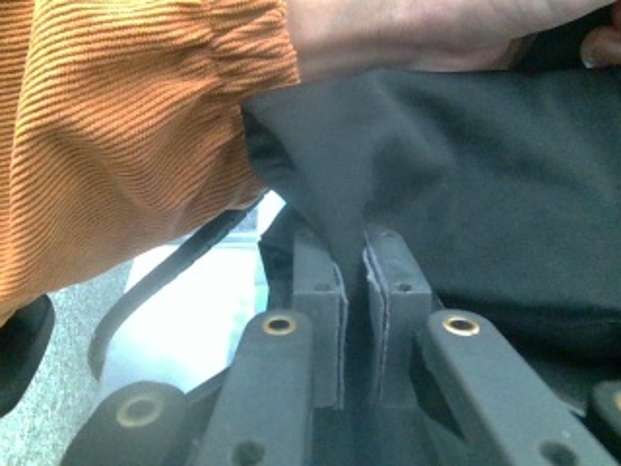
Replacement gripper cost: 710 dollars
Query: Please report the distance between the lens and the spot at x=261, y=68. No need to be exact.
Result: 128mm
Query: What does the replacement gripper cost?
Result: 710 dollars
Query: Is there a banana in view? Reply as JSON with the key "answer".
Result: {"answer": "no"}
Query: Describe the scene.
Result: A gripper with two grey jaws is pinching a piece of dark fabric. A person's arm in an orange ribbed sleeve reaches across the top of the view. Behind them are a bright white surface and a speckled grey area at the lower left.
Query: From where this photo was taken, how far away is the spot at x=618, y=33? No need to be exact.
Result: 145mm
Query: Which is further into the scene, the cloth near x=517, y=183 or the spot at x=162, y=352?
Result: the spot at x=162, y=352
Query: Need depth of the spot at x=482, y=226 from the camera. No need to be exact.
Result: 158mm
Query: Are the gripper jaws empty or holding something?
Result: Holding something
